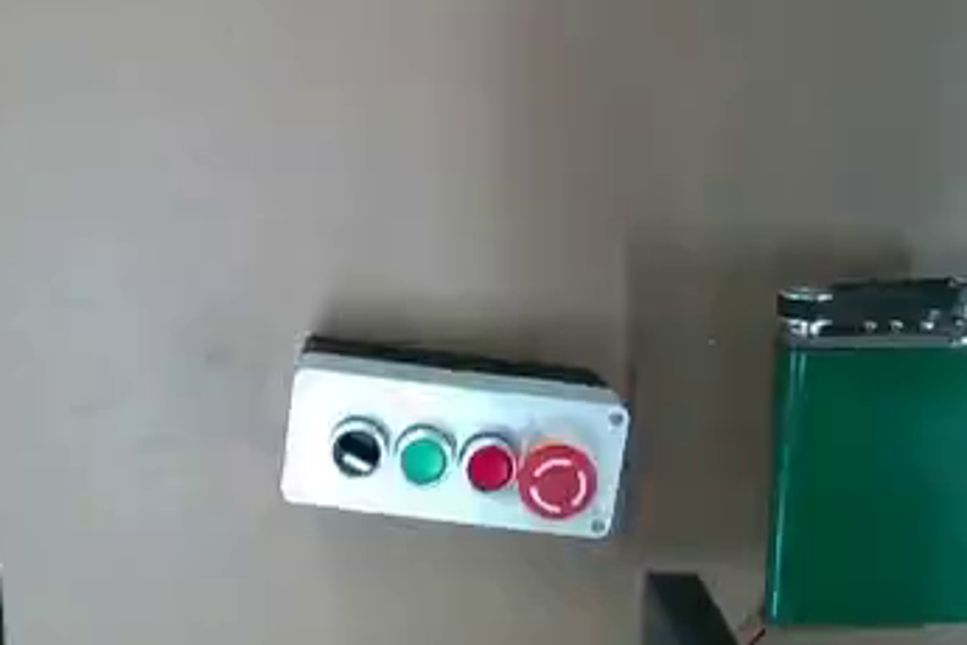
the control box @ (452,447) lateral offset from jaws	right 3.4 centimetres
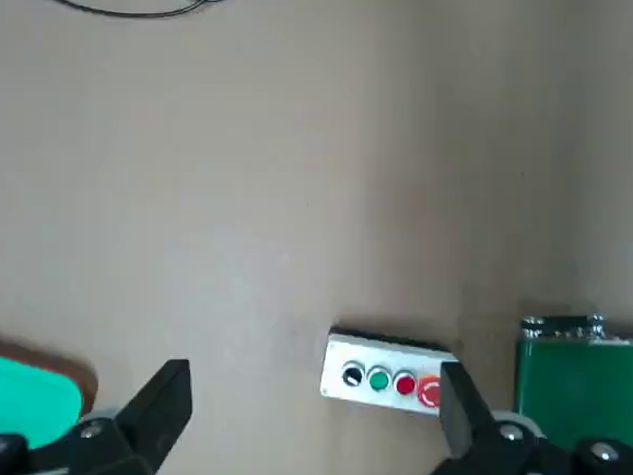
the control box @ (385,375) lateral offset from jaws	right 5.7 centimetres
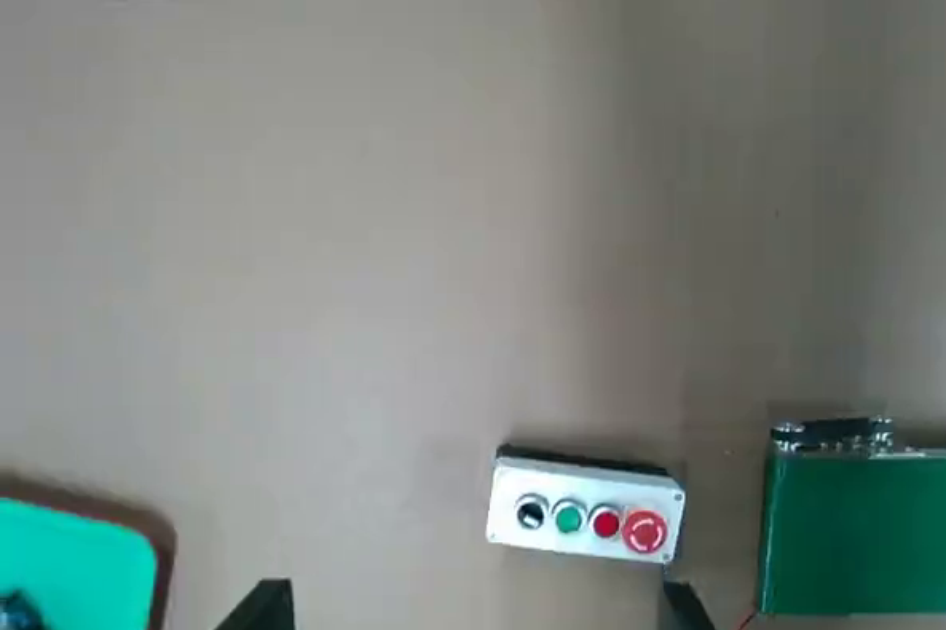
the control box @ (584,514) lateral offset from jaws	right 6.4 centimetres
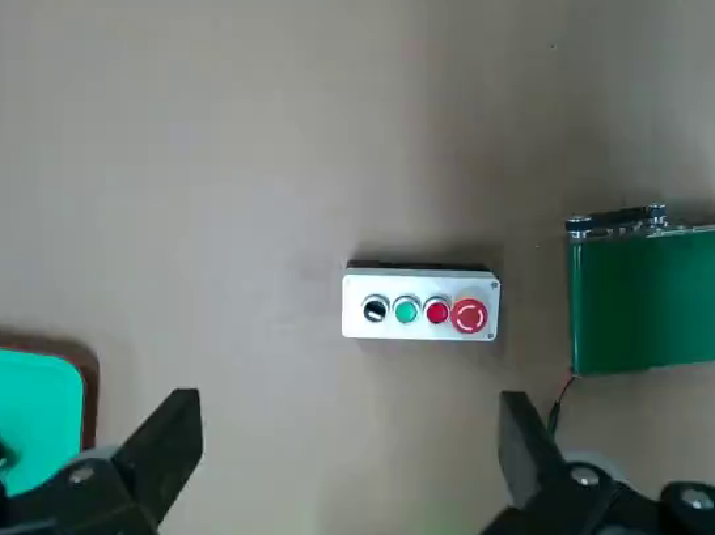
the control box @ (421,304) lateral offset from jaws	right 4.5 centimetres
